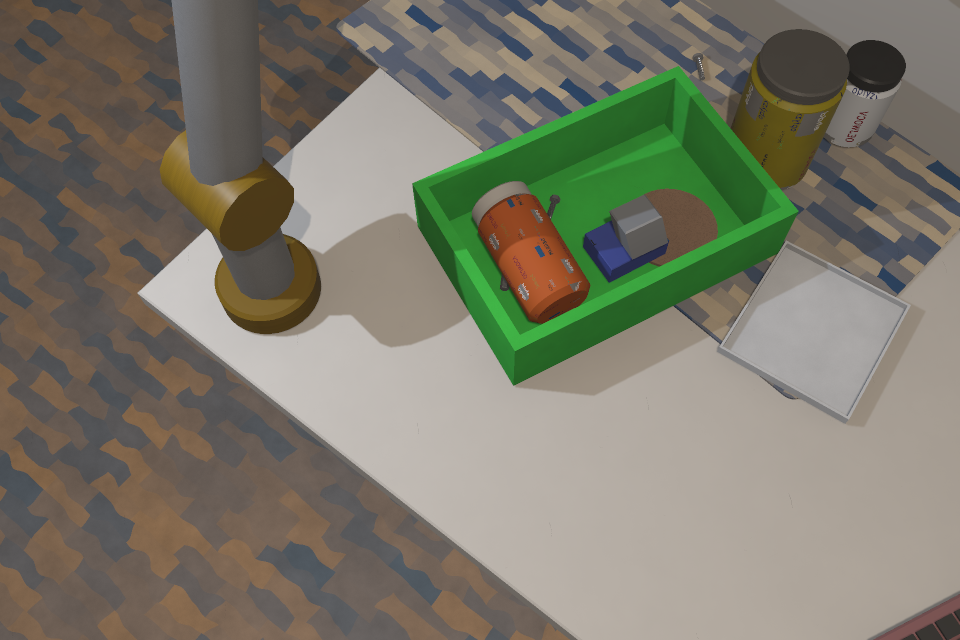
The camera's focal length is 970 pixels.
1. Report the depth value at the surface at (765, 114).
A) 191 cm
B) 403 cm
C) 90 cm
C
2. What's the distance from my viewpoint to the surface at (252, 314)?
A) 50 cm
B) 27 cm
C) 90 cm
C
3. I want to know how far the tray at pixel (815, 331) is from the camera.
A) 66 cm
B) 129 cm
C) 92 cm
D) 180 cm
C
4. Next: the block at pixel (638, 226) or the surface at (232, 461), which is closer to the camera?
A) the block at pixel (638, 226)
B) the surface at (232, 461)
A
5. Tell me the distance from the viewpoint to the jar at pixel (790, 101).
A) 43 cm
B) 180 cm
C) 21 cm
D) 88 cm
D
6. What's the as-the-crow-flies distance from the jar at pixel (790, 101) to the tray at pixel (815, 331)?
A) 13 cm
B) 57 cm
C) 22 cm
D) 35 cm
C
7. What depth would a depth sensor at the camera report for the surface at (733, 46)?
A) 109 cm
B) 179 cm
A
8. Camera-to-surface at (735, 322) range?
A) 62 cm
B) 92 cm
C) 136 cm
D) 203 cm
B
